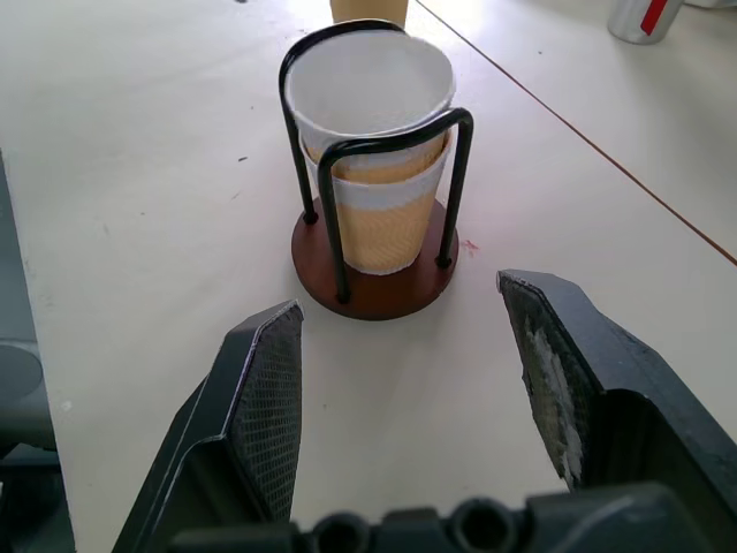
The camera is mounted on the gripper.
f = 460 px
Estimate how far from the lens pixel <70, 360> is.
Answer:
0.246 m
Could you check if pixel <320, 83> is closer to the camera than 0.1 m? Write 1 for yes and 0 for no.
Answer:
0
